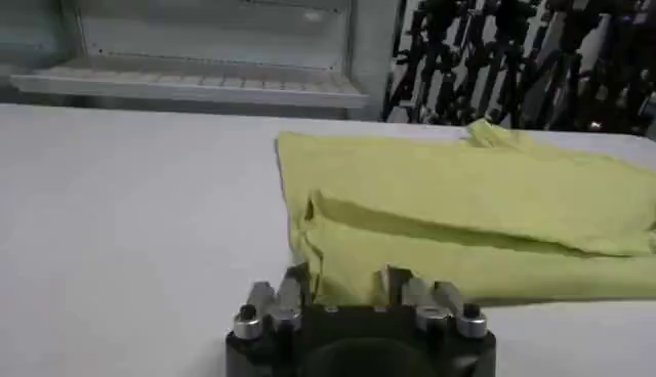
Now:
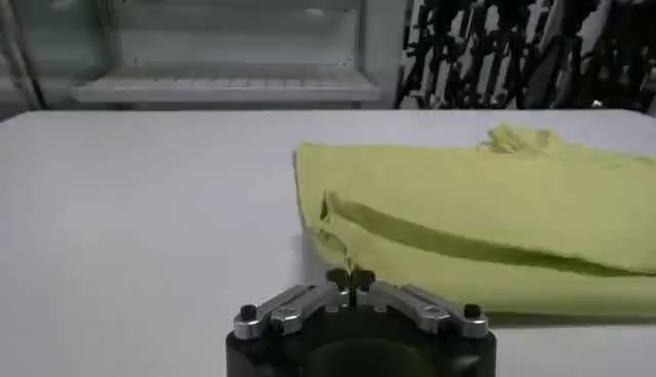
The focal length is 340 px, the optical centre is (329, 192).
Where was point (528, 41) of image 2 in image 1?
[525, 55]
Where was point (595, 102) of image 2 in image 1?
[592, 124]
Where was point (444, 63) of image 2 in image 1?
[437, 72]
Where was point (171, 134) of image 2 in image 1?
[92, 139]
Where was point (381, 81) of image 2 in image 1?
[369, 88]
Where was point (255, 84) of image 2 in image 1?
[230, 84]
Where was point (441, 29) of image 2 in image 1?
[435, 36]
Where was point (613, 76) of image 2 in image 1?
[611, 97]
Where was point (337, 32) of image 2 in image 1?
[325, 33]
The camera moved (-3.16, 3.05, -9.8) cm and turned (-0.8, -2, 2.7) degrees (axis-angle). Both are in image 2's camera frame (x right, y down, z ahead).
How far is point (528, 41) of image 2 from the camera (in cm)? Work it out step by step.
Match in image 1: (525, 55)
Lens distortion: small
Corrected for the turn = (525, 55) rotated by (0.8, 2, -2.7) degrees = (535, 37)
Parallax in x = 535 - 528 = 7 px, too small to triangulate
Depth by eye ≈ 141.8 cm
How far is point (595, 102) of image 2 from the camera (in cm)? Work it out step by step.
Match in image 1: (592, 124)
Lens distortion: small
Corrected for the turn = (592, 124) rotated by (0.8, 2, -2.7) degrees = (609, 104)
Parallax in x = 609 - 595 = 14 px
Pixels from centre = 609 - 329 = 280 px
Depth = (focal length * move right - pixels from centre * move ahead) / parallax = (340 * (-3.16) - 280 * (-9.8)) / 14 = (-1074.4 - (-2744)) / 14 = 1669.6 / 14 = 119.3 cm
